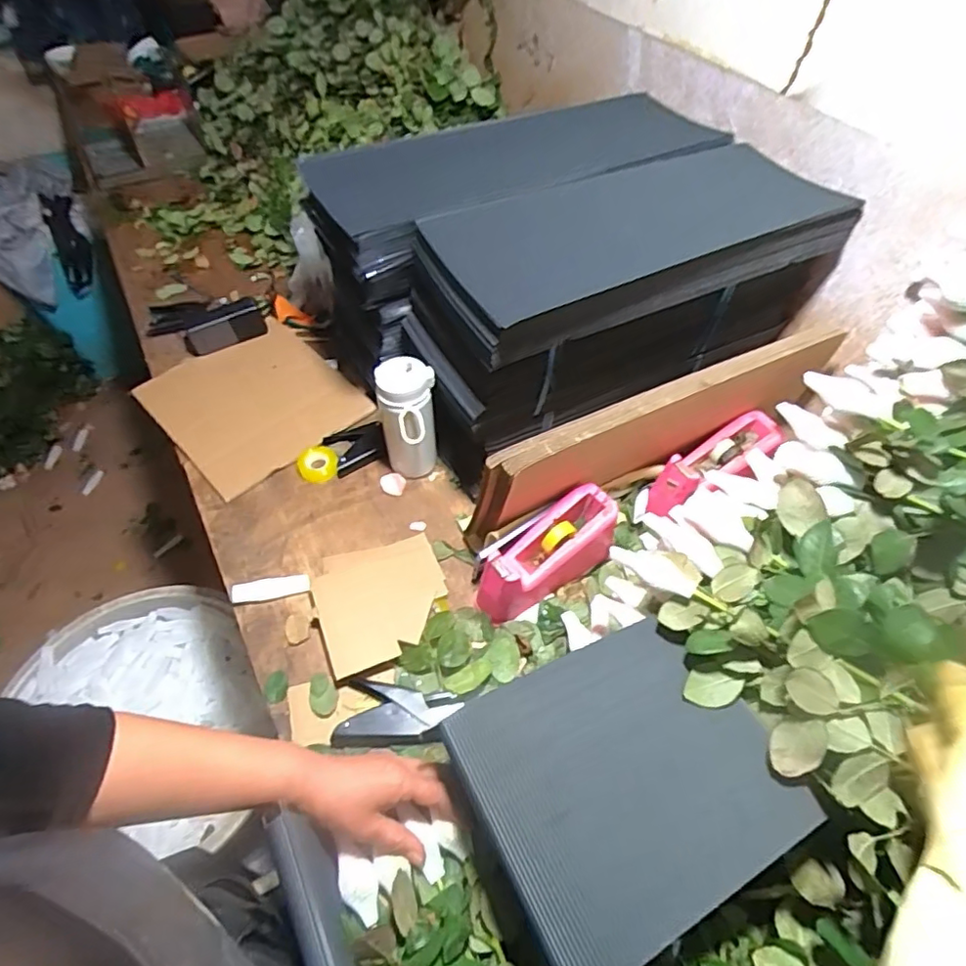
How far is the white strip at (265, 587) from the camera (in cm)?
76.5
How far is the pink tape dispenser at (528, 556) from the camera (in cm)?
75.3
